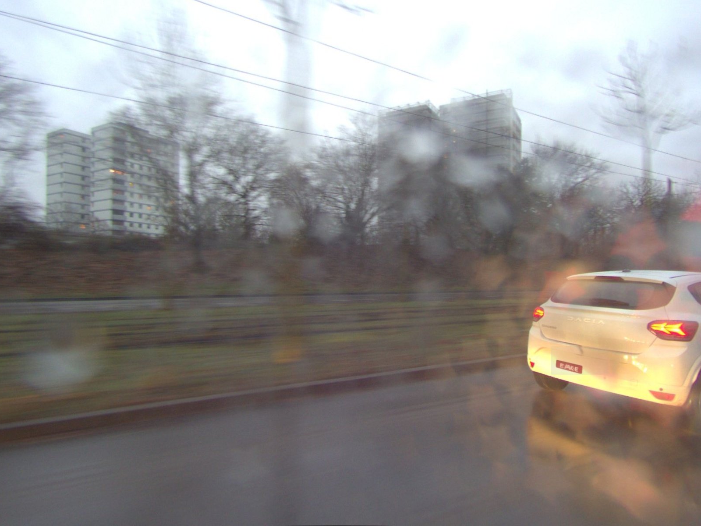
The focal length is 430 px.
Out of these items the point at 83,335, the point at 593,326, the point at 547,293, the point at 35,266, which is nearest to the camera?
the point at 593,326

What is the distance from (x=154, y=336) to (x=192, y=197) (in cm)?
2013

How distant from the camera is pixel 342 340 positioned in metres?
7.71

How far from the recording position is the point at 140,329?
8.35 metres

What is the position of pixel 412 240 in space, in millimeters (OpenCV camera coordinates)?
(6205, -2104, 42992)

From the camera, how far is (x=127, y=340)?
723 cm

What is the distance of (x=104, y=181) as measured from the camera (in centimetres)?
2104

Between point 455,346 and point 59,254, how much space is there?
2363cm

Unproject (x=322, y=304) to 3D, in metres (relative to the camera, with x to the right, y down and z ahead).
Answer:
(-0.99, 1.40, 14.94)

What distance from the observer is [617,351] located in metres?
3.83

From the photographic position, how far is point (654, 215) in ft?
37.0

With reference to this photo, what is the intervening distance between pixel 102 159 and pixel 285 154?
22076 millimetres

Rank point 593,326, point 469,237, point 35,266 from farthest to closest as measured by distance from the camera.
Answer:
point 469,237 → point 35,266 → point 593,326

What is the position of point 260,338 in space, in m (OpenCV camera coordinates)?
(-1.63, 1.32, 7.79)

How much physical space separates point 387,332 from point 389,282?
75.9 ft

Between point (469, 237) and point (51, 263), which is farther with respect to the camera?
point (469, 237)

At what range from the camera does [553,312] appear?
4.28 m

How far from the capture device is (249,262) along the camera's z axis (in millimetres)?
28498

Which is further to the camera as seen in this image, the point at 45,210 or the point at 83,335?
the point at 45,210

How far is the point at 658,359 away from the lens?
383 cm

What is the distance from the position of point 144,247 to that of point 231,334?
2178 centimetres

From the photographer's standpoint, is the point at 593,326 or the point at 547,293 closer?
the point at 593,326

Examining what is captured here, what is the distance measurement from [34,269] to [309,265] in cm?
1621
